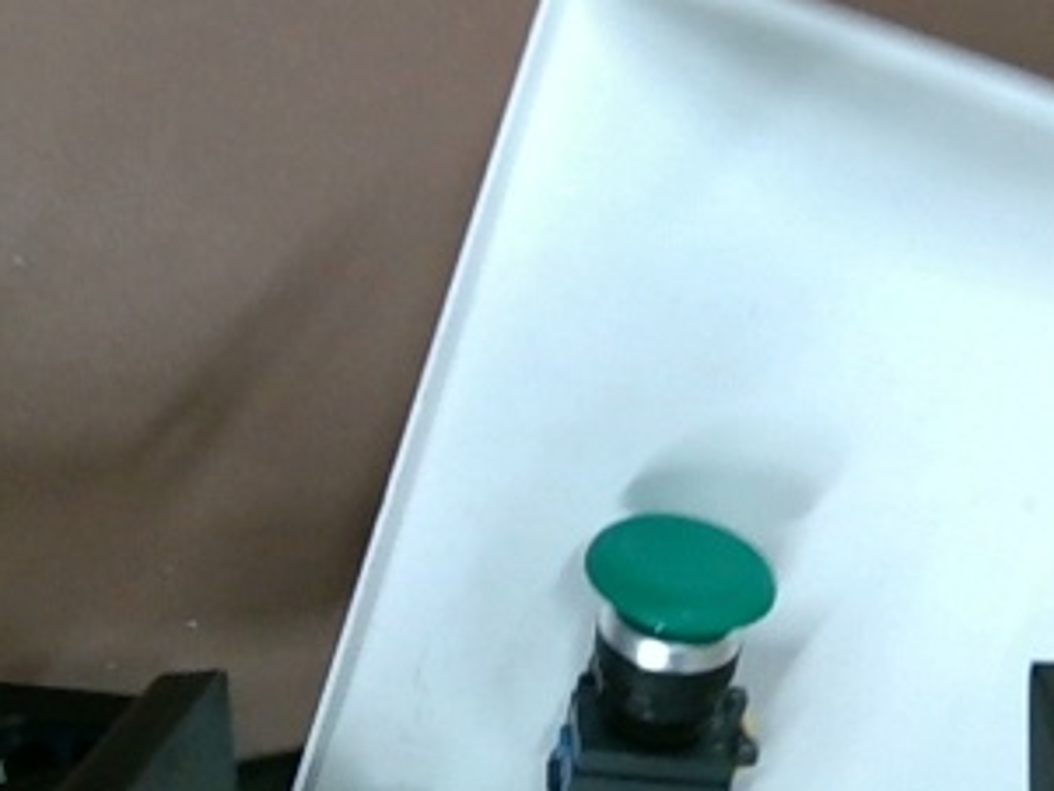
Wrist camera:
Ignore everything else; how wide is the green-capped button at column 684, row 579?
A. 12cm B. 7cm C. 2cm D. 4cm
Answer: D. 4cm
